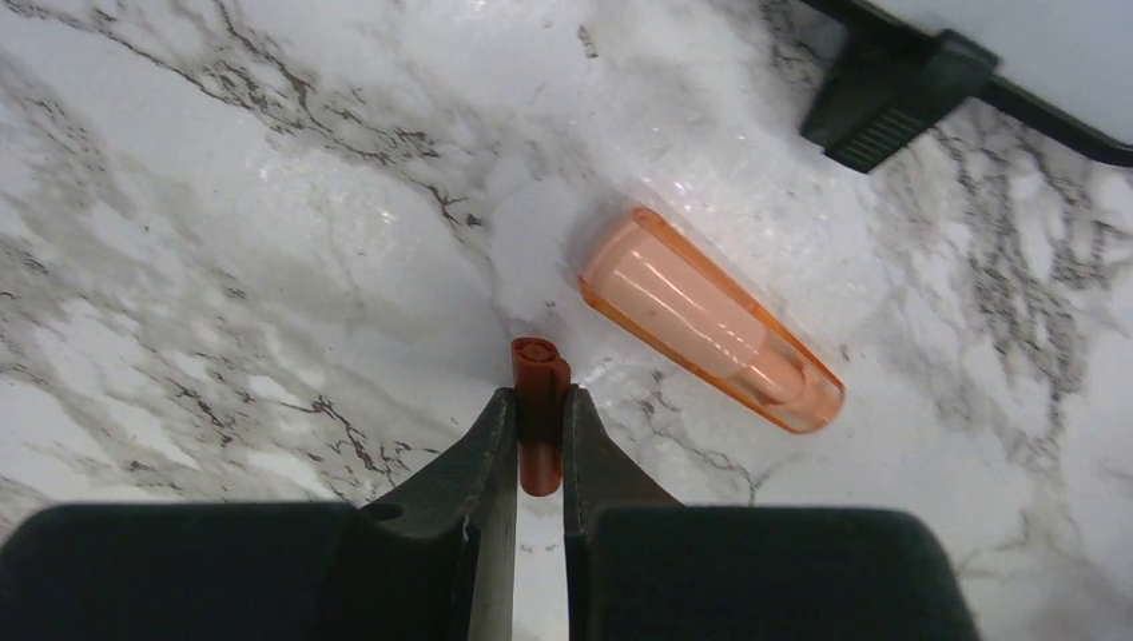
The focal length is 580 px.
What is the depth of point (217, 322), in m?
0.143
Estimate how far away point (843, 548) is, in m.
0.033
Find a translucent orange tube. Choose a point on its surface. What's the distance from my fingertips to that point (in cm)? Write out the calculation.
Where the fingertips would meet: pixel (543, 401), depth ≈ 14.9 cm
Translucent orange tube: pixel (651, 281), depth ≈ 13.5 cm
Forward = object depth - fingertip depth = 13.5 - 14.9 = -1.4 cm
Right of the fingertips ≈ 2.6 cm
Down from the fingertips ≈ -3.0 cm
Total distance = sqrt(forward^2 + right^2 + down^2) = sqrt((-1.4)^2 + 2.6^2 + (-3.0)^2) = 4.2 cm
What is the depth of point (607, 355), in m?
0.158
